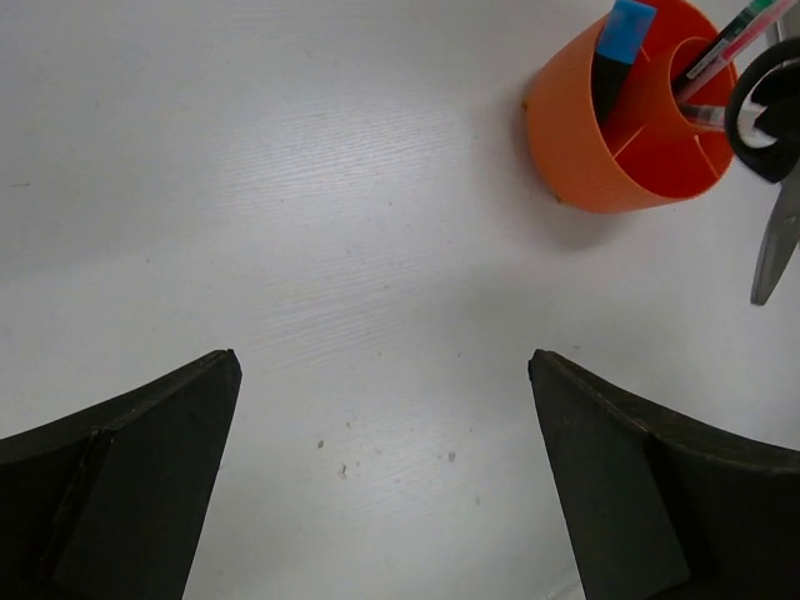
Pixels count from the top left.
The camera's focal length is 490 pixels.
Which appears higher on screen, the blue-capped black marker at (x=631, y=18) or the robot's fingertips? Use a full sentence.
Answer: The blue-capped black marker at (x=631, y=18) is higher in the photo.
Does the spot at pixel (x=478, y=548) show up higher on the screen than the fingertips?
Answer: No.
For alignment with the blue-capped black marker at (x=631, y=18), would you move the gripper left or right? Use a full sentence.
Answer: In this image, the blue-capped black marker sits on the gripper's right.
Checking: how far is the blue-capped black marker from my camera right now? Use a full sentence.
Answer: From the lens, the blue-capped black marker is about 30.7 cm away.
